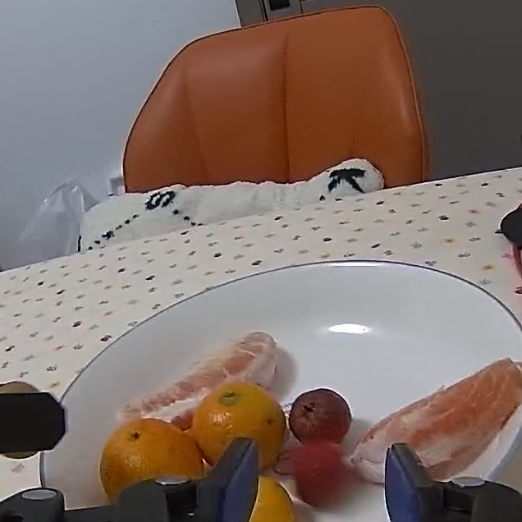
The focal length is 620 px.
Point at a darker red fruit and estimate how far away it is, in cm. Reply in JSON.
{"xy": [320, 414], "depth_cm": 24.1}
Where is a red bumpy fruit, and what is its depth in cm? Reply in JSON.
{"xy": [320, 473], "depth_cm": 21.6}
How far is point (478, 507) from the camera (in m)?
0.087
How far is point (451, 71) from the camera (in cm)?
160.7
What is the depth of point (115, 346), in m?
0.298
